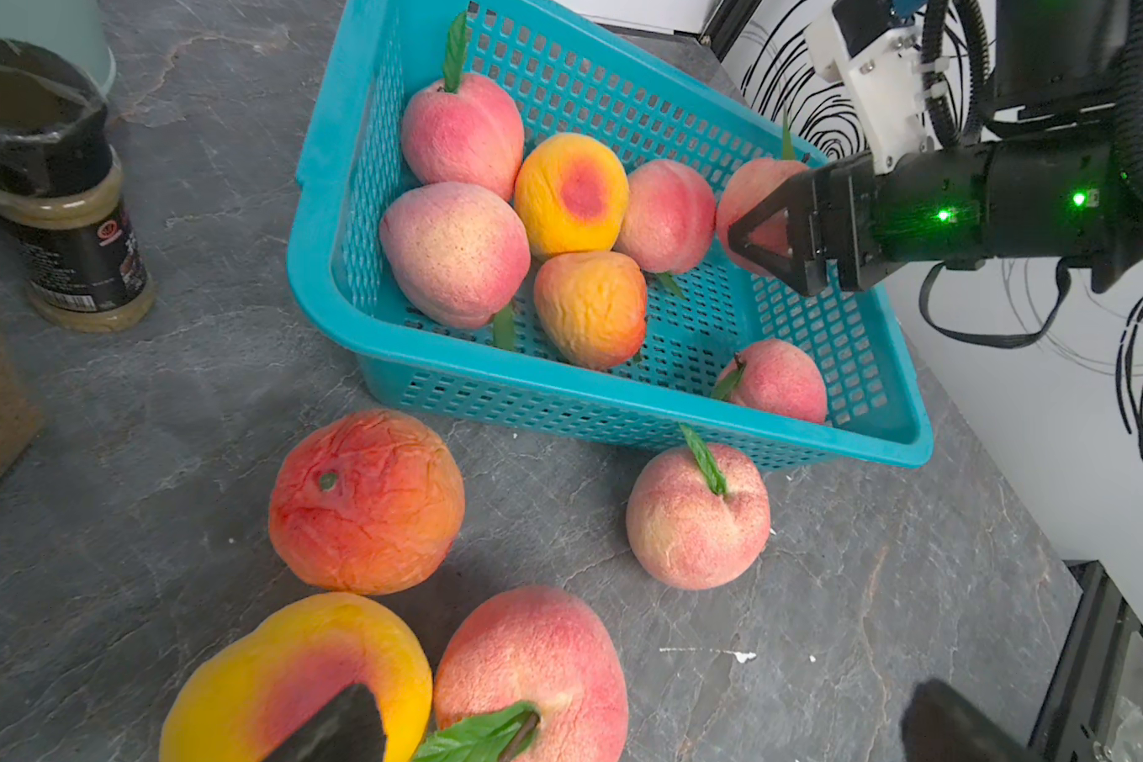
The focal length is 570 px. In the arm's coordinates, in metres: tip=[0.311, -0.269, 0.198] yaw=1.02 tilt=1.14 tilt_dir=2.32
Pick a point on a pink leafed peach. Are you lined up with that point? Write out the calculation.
Pink leafed peach: at (531, 706)
Going straight down, the gripper lands at: (436, 753)
Error right in the image ≈ 0.030 m
Error up in the image ≈ 0.015 m
Image right, in the arm's axes = (cos(yaw), sin(yaw)) = (cos(1.02), sin(1.02)) = (0.523, 0.852)
Image up, in the arm's axes = (-sin(yaw), cos(yaw)) = (-0.852, 0.523)
Move = error right * image right + error up * image up = 0.030 * (0.523, 0.852) + 0.015 * (-0.852, 0.523) = (0.003, 0.033) m
New position = tip + move = (0.311, -0.269) + (0.003, 0.033) = (0.314, -0.236) m
Length of the move = sqrt(0.003^2 + 0.033^2) = 0.033 m
Lined up (within 0.02 m)? 0.033 >= 0.02, so no
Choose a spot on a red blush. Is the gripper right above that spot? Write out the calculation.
Red blush: at (294, 680)
Going straight down, the gripper lands at: (436, 753)
Error right in the image ≈ -0.050 m
Error up in the image ≈ 0.016 m
Image right, in the arm's axes = (cos(yaw), sin(yaw)) = (cos(1.02), sin(1.02)) = (0.523, 0.852)
Image up, in the arm's axes = (-sin(yaw), cos(yaw)) = (-0.852, 0.523)
Move = error right * image right + error up * image up = -0.050 * (0.523, 0.852) + 0.016 * (-0.852, 0.523) = (-0.040, -0.034) m
New position = tip + move = (0.311, -0.269) + (-0.040, -0.034) = (0.271, -0.303) m
Length of the move = sqrt((-0.040)^2 + (-0.034)^2) = 0.052 m
Lined up (within 0.02 m)? 0.052 >= 0.02, so no
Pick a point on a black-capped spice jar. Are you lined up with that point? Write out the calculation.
Black-capped spice jar: at (59, 209)
Going straight down, the gripper lands at: (436, 753)
Error right in the image ≈ -0.161 m
Error up in the image ≈ 0.143 m
Image right, in the arm's axes = (cos(yaw), sin(yaw)) = (cos(1.02), sin(1.02)) = (0.523, 0.852)
Image up, in the arm's axes = (-sin(yaw), cos(yaw)) = (-0.852, 0.523)
Move = error right * image right + error up * image up = -0.161 * (0.523, 0.852) + 0.143 * (-0.852, 0.523) = (-0.206, -0.062) m
New position = tip + move = (0.311, -0.269) + (-0.206, -0.062) = (0.105, -0.331) m
Length of the move = sqrt((-0.206)^2 + (-0.062)^2) = 0.215 m
Lined up (within 0.02 m)? 0.215 >= 0.02, so no
